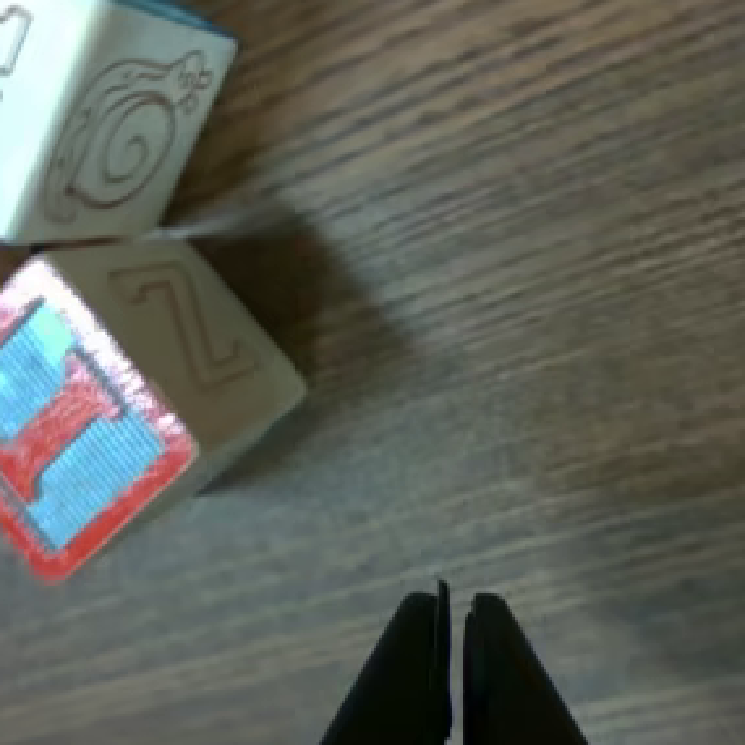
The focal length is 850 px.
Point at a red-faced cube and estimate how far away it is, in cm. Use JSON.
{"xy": [111, 380], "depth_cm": 9.9}
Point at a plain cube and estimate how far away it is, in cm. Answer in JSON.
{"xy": [30, 77], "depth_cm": 9.1}
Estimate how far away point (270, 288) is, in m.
0.12
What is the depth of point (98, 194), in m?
0.10
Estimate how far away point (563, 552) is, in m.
0.12
